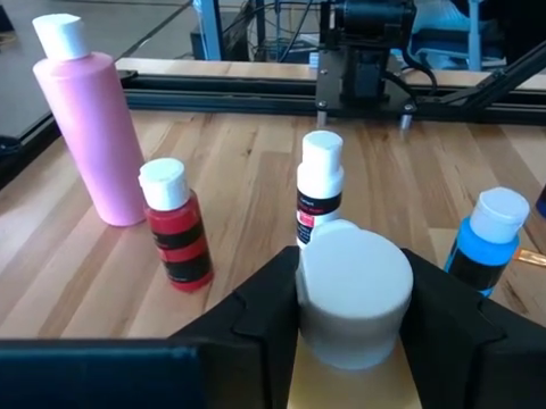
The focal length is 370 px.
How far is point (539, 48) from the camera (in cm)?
43.2
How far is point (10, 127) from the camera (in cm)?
219.1
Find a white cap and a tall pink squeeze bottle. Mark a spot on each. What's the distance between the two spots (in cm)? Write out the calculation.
White cap: pixel (59, 27), depth ≈ 23.0 cm
Tall pink squeeze bottle: pixel (77, 77), depth ≈ 23.9 cm
Difference across the image ≈ 2.9 cm
Depth difference = 23.9 − 23.0 = 0.9 cm
Distance = √(difference across the image² + depth difference²) = √(2.9² + 0.9²) = 3.0 cm
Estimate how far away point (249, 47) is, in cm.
223.5
